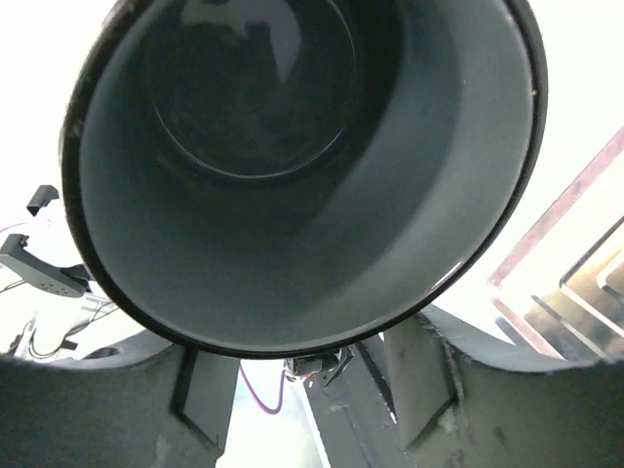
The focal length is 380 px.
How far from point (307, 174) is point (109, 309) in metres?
0.825

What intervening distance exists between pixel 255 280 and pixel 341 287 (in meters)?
0.024

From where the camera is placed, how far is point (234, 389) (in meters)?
0.112

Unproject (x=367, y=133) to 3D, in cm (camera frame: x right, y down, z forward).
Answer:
(1.6, -3.2, 11.8)

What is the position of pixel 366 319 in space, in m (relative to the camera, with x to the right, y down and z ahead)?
(0.012, 0.020, 0.093)

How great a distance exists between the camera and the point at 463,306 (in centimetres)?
42.0

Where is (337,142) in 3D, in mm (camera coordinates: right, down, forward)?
(7, -31, 126)

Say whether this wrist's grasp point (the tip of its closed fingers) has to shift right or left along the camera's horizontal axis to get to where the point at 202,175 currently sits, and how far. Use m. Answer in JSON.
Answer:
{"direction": "left", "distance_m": 0.035}

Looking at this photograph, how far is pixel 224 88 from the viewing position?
11.6cm

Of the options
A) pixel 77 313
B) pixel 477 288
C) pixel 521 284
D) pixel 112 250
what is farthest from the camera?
pixel 77 313

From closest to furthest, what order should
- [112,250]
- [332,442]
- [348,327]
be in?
[112,250], [348,327], [332,442]

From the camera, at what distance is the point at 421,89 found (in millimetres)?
99

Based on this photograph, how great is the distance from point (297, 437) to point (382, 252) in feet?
1.795

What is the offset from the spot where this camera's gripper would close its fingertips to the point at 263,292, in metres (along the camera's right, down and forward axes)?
(-0.013, -0.002, -0.047)

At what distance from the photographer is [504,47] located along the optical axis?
6.9 cm

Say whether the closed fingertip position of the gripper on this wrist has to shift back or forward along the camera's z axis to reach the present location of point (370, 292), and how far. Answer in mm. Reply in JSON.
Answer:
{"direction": "back", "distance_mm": 53}

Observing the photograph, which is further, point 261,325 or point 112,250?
point 261,325

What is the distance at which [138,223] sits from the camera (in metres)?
0.086

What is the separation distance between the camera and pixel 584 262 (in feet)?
1.102

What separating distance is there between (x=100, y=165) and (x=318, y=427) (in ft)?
1.780

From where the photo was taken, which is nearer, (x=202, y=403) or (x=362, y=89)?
(x=202, y=403)

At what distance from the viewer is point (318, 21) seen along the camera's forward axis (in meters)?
0.109

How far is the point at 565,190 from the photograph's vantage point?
1.228 feet

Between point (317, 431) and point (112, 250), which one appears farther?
point (317, 431)

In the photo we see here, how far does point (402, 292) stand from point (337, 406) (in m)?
0.473

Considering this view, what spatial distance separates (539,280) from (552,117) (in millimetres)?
192

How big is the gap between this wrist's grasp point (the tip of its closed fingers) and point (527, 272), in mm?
310
